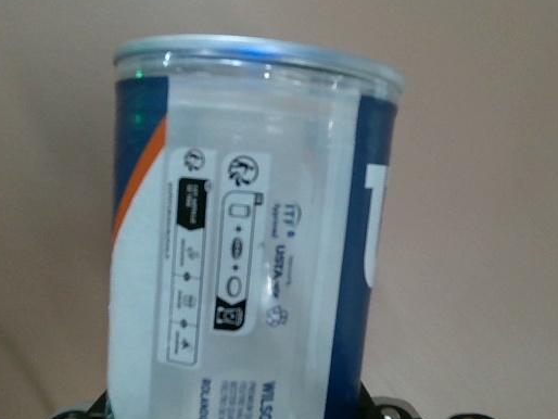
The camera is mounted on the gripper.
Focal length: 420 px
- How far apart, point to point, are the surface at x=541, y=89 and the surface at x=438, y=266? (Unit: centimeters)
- 10.9 cm
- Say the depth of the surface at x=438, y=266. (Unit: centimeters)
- 22.1 cm
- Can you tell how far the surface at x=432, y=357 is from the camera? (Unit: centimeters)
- 21.8 cm
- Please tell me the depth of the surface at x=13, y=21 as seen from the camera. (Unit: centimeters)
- 22.3 cm
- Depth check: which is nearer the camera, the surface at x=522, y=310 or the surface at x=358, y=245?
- the surface at x=358, y=245
